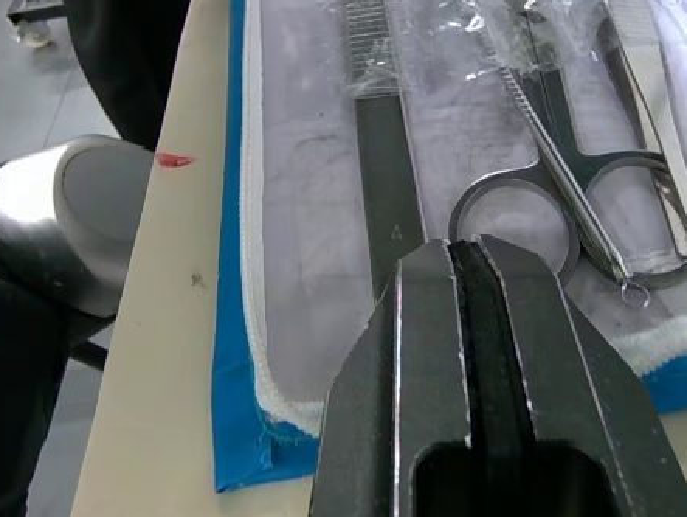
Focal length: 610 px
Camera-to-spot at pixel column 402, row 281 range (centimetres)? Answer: 8.1
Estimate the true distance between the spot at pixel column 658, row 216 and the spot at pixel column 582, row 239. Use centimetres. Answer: 1.5
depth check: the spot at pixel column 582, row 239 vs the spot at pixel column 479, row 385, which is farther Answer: spot at pixel column 582, row 239
